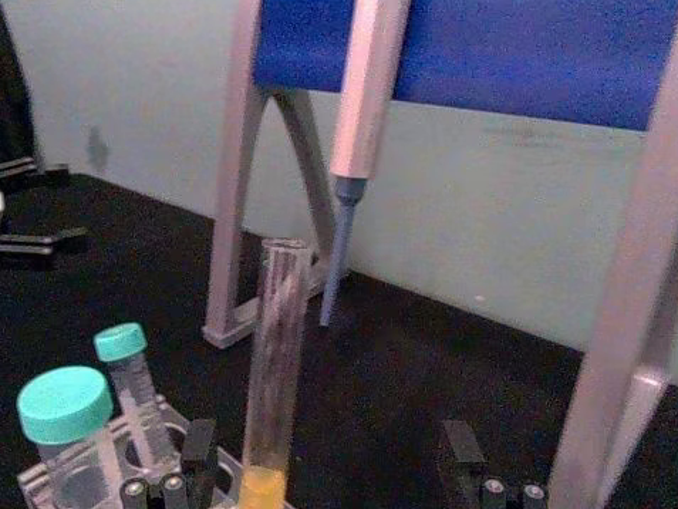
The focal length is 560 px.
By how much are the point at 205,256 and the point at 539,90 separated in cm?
41.2

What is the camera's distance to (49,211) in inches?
28.89

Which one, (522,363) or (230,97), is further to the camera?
(522,363)

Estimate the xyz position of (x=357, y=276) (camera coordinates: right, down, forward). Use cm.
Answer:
(1.7, 2.2, 55.2)

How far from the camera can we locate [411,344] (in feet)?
1.480

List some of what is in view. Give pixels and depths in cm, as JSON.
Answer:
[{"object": "tube", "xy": [276, 374], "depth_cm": 20.4}]

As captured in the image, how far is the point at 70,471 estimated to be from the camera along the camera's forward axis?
216 millimetres

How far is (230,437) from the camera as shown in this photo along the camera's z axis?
1.178 ft

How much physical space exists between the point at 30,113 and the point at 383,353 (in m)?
0.801

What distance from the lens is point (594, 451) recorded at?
0.278 metres

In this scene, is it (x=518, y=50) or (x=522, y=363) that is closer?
(x=518, y=50)

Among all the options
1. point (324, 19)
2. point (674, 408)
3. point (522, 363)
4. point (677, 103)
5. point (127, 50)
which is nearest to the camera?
point (677, 103)

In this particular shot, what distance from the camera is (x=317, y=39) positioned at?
0.357m

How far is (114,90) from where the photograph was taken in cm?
73.9

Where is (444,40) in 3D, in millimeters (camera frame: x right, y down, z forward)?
(56, -115, 304)

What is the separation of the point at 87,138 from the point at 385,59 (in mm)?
670

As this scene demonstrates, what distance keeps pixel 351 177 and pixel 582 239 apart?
197 mm

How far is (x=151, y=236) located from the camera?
649 mm
